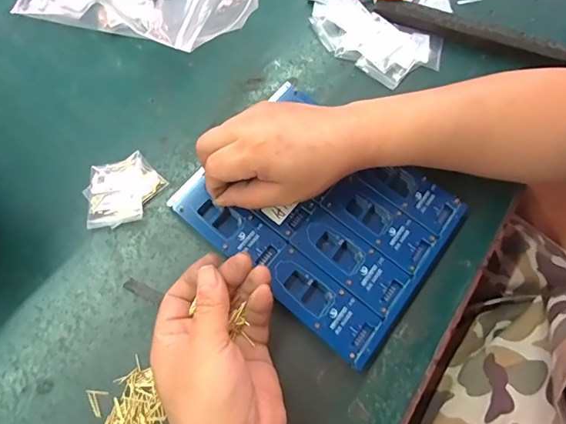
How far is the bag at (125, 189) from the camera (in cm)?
37.3
